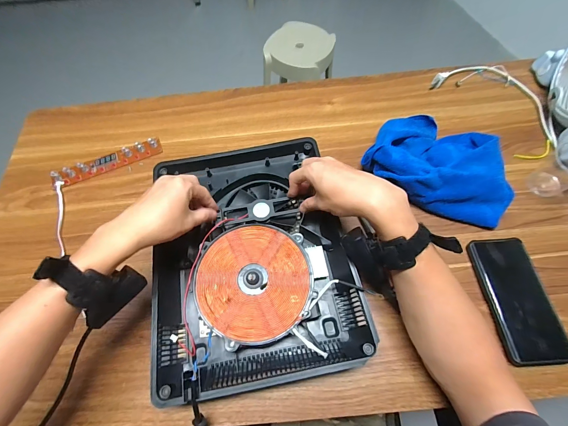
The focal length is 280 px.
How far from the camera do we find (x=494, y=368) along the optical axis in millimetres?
301

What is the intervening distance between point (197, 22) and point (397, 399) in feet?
8.28

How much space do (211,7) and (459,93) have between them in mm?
2121

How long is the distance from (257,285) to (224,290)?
4.4 centimetres

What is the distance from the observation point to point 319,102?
1.937 feet

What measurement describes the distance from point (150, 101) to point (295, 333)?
0.54 meters

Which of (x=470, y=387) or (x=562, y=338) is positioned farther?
(x=562, y=338)

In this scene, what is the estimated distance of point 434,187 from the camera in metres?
0.43

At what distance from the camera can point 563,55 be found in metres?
0.55

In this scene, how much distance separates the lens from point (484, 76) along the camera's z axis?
62.6 cm

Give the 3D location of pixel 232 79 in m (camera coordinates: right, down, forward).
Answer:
(-0.395, -1.003, 2.099)

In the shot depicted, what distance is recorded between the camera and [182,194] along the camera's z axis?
0.34 meters

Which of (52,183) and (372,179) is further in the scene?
(52,183)

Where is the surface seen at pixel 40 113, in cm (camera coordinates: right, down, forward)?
(-52.7, -21.6, 58.8)

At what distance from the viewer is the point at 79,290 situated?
0.26 m

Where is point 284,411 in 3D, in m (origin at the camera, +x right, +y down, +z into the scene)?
(0.000, 0.255, 0.367)

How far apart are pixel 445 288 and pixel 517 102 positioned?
50.9 centimetres

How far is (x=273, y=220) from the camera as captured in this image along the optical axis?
17.08 inches

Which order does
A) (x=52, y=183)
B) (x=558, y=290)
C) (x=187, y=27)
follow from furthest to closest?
(x=187, y=27), (x=52, y=183), (x=558, y=290)

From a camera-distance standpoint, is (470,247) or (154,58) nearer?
(470,247)

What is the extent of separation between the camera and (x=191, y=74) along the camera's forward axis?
216.0cm

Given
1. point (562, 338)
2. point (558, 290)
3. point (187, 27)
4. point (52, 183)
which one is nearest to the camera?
point (562, 338)

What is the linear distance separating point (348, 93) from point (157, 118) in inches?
15.82
